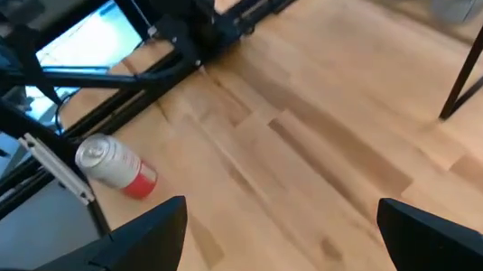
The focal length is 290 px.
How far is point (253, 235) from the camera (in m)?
0.428
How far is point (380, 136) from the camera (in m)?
0.448
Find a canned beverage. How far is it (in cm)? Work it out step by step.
Pixel: (106, 161)
Opposite edges: (79, 146), (154, 184)
Size in pixels = √((154 − 79)² + (184 − 146)²) = 84 px
Physical size ≈ 12.6 cm
Depth = focal length × physical size ÷ size in pixels = 290 × 12.6 ÷ 84 = 43.5 cm
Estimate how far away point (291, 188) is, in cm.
44.6
